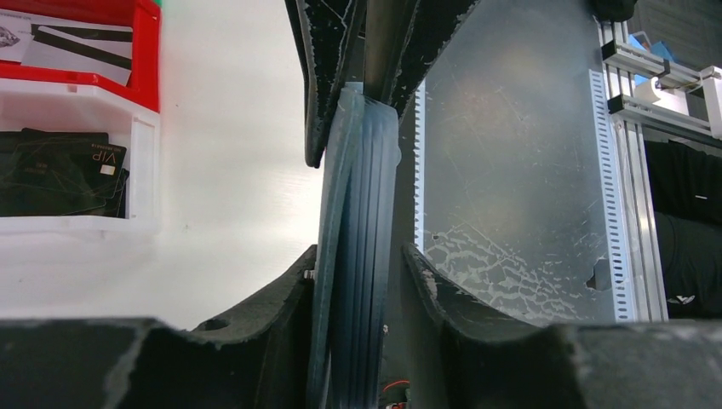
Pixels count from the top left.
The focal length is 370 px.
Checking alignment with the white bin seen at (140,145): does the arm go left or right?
Left
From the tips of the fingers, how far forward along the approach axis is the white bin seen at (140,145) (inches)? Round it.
Around 7 in
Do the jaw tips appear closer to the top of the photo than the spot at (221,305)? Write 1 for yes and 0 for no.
1
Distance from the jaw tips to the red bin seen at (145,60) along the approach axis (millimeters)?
Around 257 mm
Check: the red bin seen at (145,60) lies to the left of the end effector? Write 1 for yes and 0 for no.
1
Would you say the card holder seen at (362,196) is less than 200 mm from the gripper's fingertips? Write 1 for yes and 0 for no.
1
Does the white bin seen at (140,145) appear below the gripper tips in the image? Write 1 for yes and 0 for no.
0
